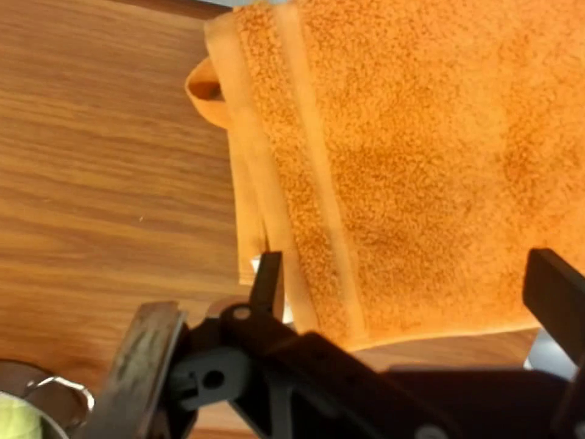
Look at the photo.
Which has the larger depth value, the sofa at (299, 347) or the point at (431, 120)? not visible
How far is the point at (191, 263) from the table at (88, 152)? 3.1 inches
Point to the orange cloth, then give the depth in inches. (454, 183), 7.4 inches
